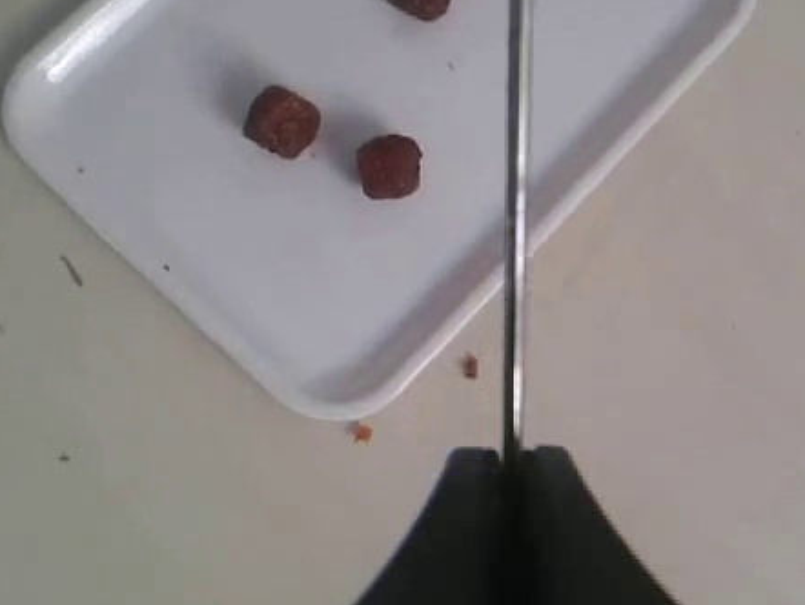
**Vertically in the frame, which direction is the dates from the tray at (159, 28): down or up?**
Down.

**in the image, relative to the tray at (159, 28), is the dates left or right?**
Right.

**Is the dates over 0.01 m wide? True or false?**
True.

